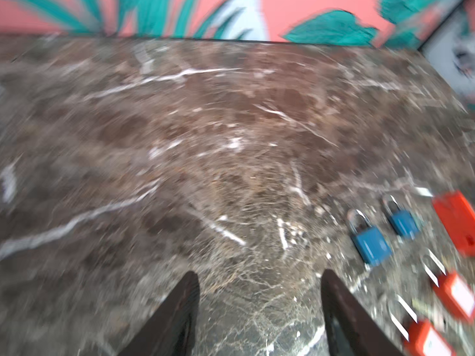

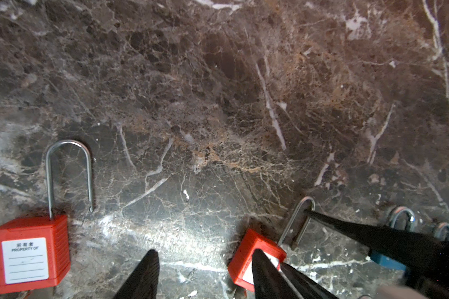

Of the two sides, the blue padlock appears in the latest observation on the right.
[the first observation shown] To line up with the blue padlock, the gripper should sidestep right.
